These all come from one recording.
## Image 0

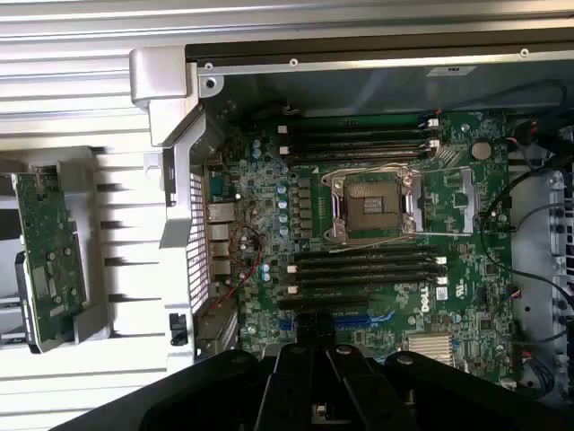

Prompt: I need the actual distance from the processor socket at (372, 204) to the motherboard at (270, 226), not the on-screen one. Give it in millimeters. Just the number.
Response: 105

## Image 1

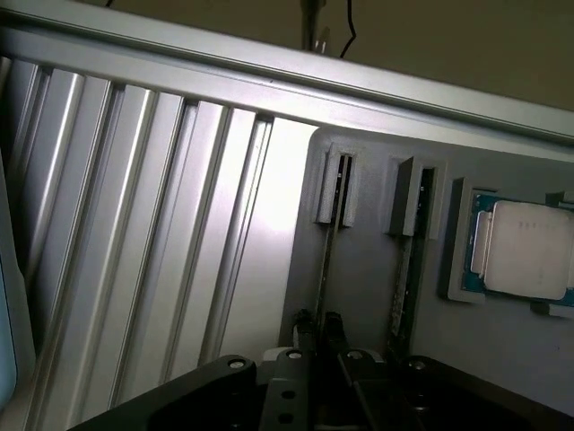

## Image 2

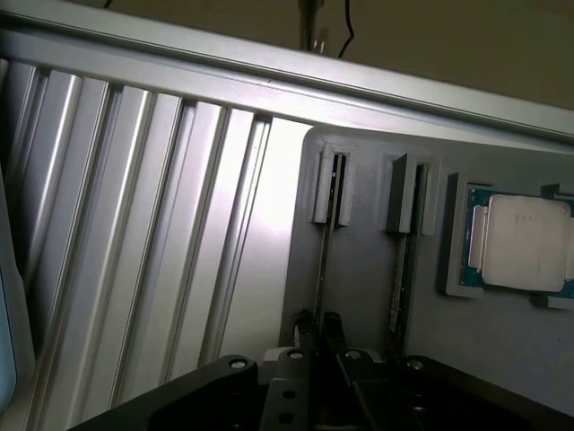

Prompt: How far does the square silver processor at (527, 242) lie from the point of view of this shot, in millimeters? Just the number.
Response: 159

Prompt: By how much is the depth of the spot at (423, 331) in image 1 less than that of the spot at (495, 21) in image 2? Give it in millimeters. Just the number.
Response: 862

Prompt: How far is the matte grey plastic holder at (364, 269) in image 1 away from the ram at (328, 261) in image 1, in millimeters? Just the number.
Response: 18

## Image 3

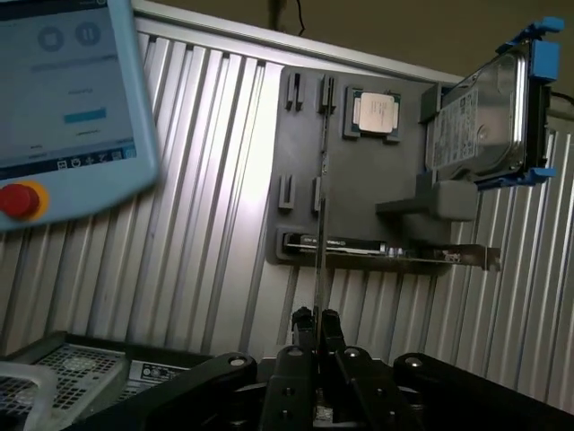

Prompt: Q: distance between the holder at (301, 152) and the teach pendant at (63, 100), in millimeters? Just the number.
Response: 237

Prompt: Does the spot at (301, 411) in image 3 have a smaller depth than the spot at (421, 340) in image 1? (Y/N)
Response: Y

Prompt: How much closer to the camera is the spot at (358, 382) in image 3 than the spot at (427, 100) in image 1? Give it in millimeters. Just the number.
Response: 93

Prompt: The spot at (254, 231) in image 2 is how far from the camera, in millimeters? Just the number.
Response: 181

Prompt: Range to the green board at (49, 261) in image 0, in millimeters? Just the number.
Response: 316

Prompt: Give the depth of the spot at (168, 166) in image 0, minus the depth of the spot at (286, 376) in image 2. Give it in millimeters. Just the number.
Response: 130

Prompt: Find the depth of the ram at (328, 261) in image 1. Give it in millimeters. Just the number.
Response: 173

